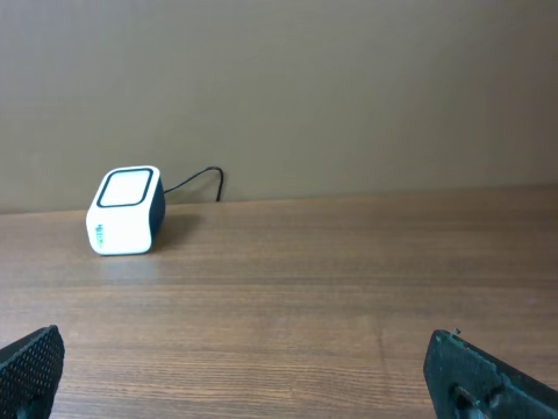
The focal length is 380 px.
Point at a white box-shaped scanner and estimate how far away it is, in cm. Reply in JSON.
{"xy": [127, 207], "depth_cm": 50.4}
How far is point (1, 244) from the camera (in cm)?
58.7
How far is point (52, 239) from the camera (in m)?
0.582
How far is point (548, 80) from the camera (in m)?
0.508
